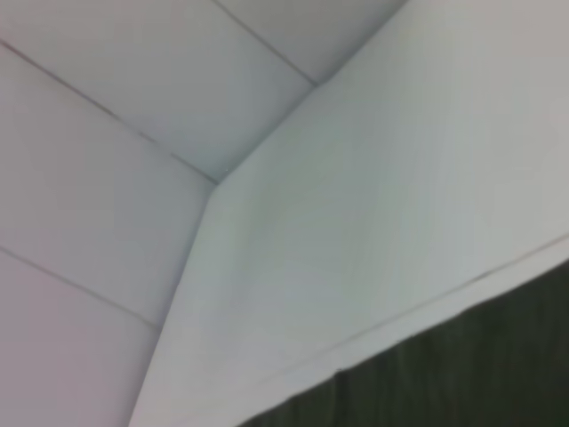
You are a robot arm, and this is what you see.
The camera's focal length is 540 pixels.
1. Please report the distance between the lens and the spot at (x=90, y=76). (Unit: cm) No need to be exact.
It's roughly 113cm from the lens.
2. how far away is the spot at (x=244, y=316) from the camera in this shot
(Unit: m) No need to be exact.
I'd estimate 0.74m.
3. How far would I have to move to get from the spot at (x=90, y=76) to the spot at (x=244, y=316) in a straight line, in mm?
I get 677mm.
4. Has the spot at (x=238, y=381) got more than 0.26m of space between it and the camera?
yes
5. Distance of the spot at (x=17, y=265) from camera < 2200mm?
yes
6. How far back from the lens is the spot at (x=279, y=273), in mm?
Approximately 716mm.
